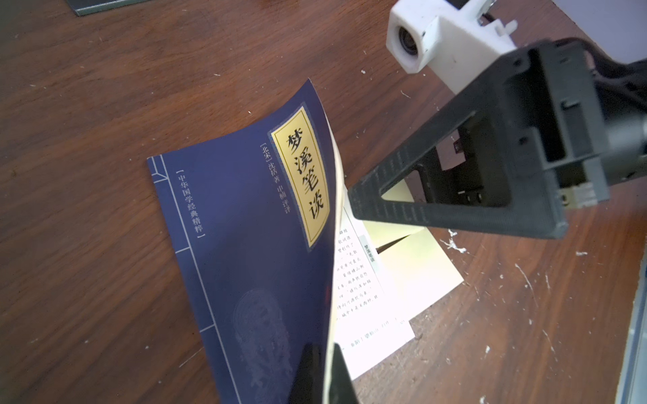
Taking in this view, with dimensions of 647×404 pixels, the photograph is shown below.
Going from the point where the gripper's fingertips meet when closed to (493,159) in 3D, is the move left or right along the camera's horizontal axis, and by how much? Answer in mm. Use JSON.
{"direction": "right", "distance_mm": 72}

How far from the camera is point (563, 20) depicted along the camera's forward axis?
0.377 m

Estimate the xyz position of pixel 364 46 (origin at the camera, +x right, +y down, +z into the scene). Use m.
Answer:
(0.045, -0.170, 0.247)

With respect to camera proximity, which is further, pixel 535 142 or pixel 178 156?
pixel 178 156

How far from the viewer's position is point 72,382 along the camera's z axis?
0.121 metres

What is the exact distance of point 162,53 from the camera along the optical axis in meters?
0.188

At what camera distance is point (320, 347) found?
0.274ft

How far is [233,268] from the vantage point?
15.1 centimetres

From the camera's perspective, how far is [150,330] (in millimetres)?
135

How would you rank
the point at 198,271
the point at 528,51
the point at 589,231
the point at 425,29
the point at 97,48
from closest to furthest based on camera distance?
the point at 528,51 < the point at 425,29 < the point at 198,271 < the point at 97,48 < the point at 589,231

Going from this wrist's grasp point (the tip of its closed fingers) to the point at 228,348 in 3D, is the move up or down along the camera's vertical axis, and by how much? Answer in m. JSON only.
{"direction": "down", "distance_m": 0.028}

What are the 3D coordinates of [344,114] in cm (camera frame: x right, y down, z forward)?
(2.0, -8.7, 21.5)

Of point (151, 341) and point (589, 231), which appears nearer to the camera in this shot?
point (151, 341)

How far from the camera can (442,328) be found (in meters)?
0.181

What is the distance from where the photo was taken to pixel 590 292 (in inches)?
9.07

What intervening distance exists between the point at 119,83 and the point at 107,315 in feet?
0.512

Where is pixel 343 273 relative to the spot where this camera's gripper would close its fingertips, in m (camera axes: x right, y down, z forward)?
(0.015, -0.007, 0.077)

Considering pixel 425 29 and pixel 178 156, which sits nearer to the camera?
pixel 425 29

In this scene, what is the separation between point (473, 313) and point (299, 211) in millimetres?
168

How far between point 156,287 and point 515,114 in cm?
20.4

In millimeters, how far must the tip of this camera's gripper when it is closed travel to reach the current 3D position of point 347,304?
75

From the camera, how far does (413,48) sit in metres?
0.133

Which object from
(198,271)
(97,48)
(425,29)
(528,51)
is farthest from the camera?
(97,48)

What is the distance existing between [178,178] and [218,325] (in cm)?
9.8

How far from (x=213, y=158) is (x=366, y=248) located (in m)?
0.136

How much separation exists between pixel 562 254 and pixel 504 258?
3.13 inches

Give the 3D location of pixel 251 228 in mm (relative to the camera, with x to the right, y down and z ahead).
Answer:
(-51, 11, 160)
